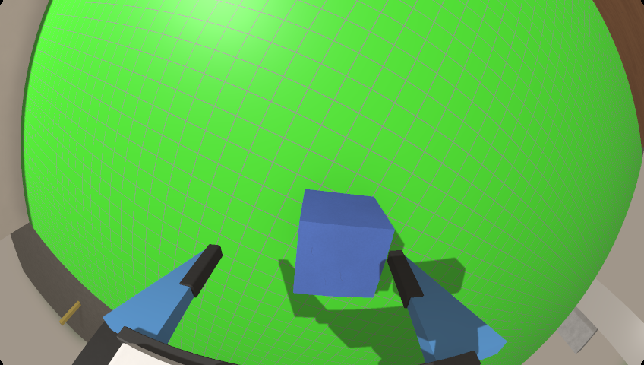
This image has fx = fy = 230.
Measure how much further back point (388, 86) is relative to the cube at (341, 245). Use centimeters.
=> 2.2
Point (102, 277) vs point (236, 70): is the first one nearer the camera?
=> no
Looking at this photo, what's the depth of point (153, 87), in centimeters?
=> 12.7
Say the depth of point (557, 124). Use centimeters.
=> 13.6
